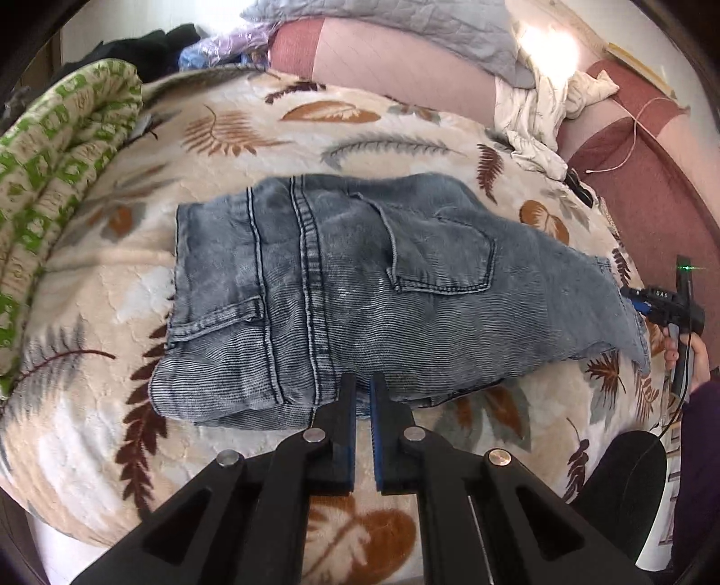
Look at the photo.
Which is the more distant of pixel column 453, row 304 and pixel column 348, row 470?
Pixel column 453, row 304
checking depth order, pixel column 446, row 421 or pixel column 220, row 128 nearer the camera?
Pixel column 446, row 421
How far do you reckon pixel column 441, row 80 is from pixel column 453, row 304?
566 millimetres
